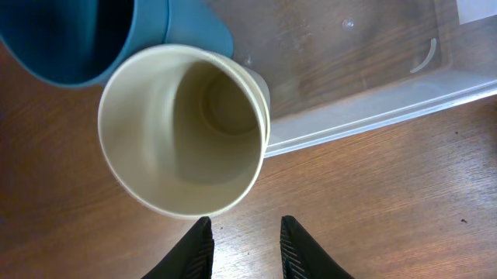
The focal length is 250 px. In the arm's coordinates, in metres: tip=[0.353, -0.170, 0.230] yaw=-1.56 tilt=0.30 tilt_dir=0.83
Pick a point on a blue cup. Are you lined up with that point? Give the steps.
Blue cup: at (71, 38)
Spot straight below the gripper: (290, 121)
Error right in the image ≈ -0.124 m
Error up in the image ≈ 0.077 m
Image right, in the arm's axes = (cos(yaw), sin(yaw)) = (cos(-1.56), sin(-1.56)) = (0.011, -1.000)
Image up, in the arm's axes = (-sin(yaw), cos(yaw)) = (1.000, 0.011)
Move = error right · image right + error up · image up = -0.124 · (0.011, -1.000) + 0.077 · (1.000, 0.011) = (0.076, 0.125) m
Target = tip + move = (0.353, -0.170) + (0.076, 0.125) = (0.429, -0.045) m
Length of the move = √(0.076² + 0.125²) = 0.146 m
Lined up (within 0.02 m)? 0.146 ≥ 0.02, so no
